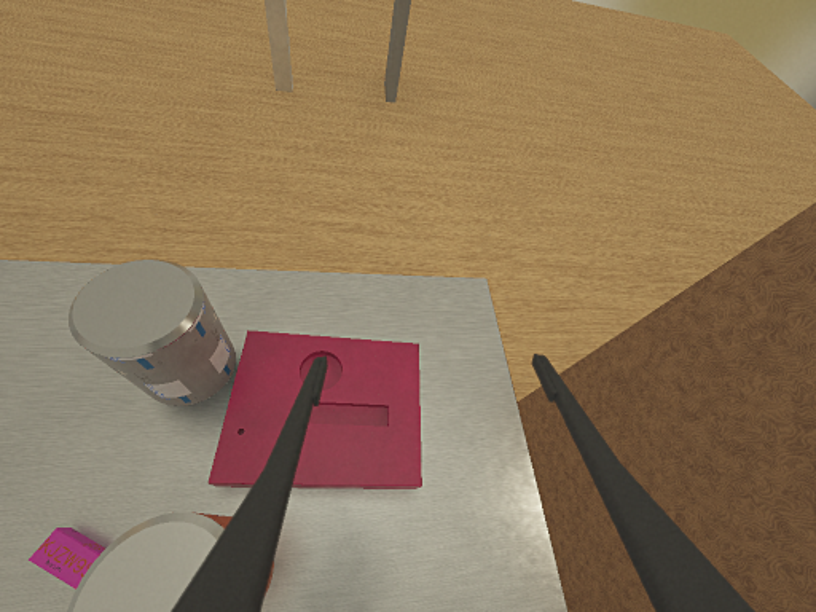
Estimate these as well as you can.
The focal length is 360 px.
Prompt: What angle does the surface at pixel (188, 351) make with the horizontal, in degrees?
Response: 90

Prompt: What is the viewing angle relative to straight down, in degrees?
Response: 33

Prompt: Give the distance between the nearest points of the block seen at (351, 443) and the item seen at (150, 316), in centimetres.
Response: 0.9

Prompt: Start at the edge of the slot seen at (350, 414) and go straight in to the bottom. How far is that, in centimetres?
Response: 0.7

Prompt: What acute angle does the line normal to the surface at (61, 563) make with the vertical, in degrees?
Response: 0

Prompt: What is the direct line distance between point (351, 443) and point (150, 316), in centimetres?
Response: 16.7

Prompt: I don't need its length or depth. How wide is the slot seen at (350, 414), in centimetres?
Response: 1.8

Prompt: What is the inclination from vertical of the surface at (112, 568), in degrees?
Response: 90

